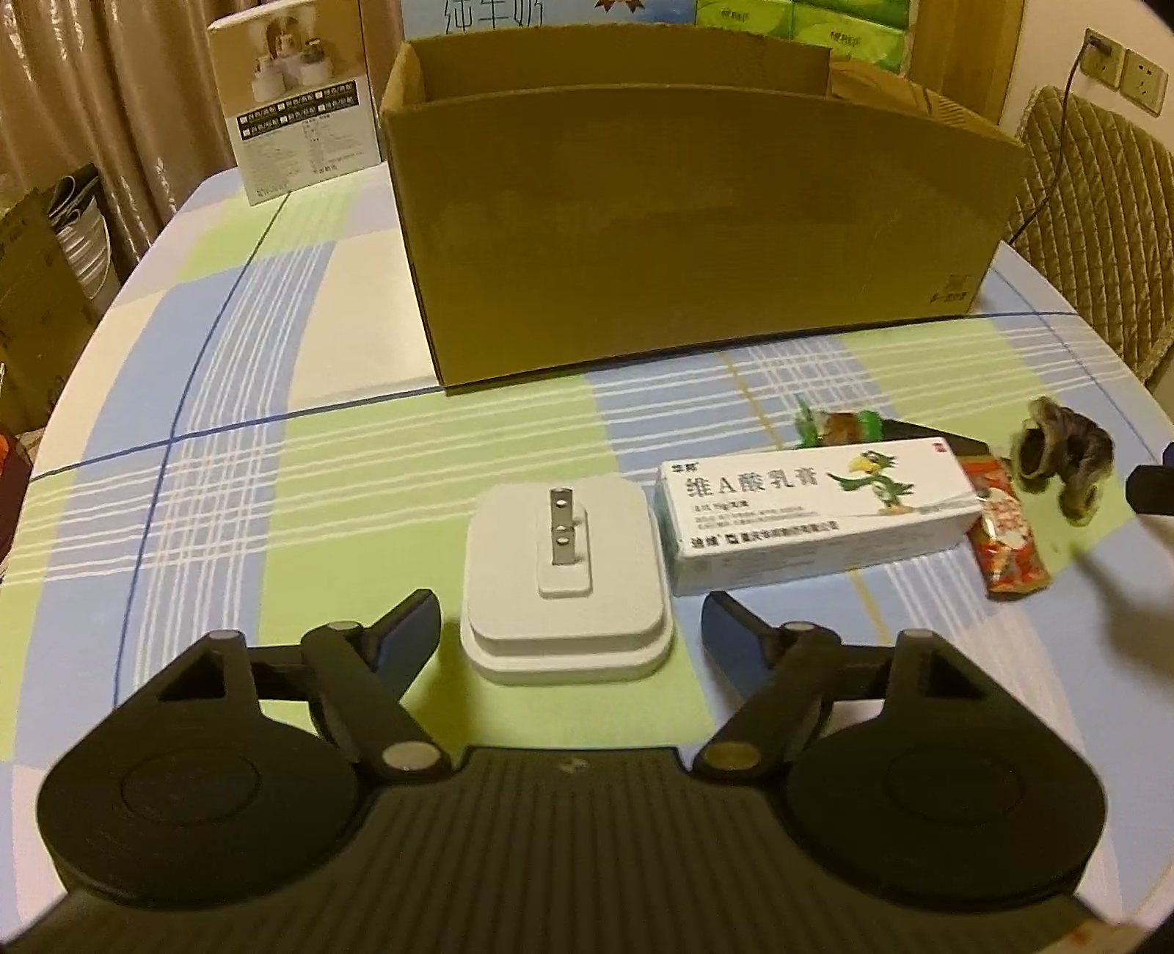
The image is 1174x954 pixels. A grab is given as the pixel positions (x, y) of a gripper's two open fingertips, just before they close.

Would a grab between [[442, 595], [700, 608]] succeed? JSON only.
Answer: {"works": true}

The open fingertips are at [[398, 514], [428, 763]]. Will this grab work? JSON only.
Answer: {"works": false, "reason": "misses"}

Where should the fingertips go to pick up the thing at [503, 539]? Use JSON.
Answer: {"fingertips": [[544, 715], [557, 477]]}

